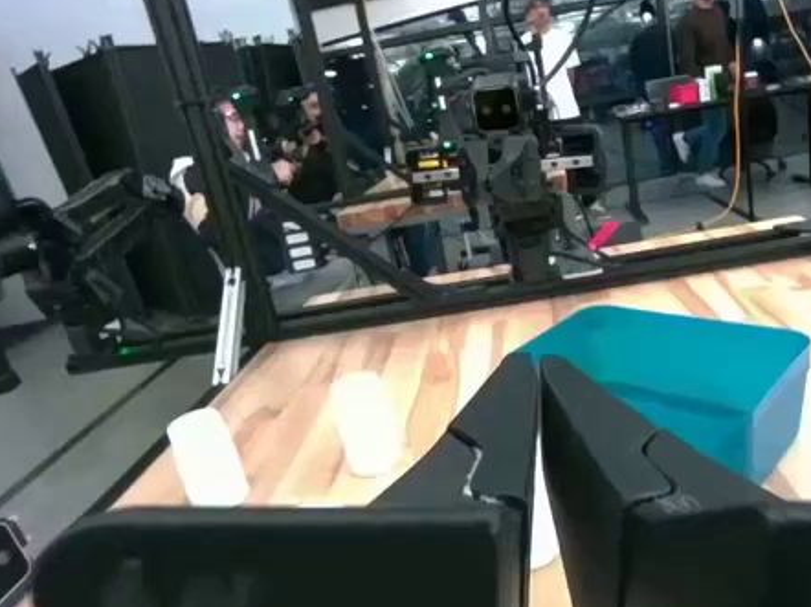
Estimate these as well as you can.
How far must the arm move sideways so the gripper is aligned with the blue basket located at [707, 373] (cm)?
Answer:
15.4 centimeters right
How far should I advance the hand so its fingertips are level with the blue basket located at [707, 373] (cm)?
Answer:
approx. 30.8 centimeters
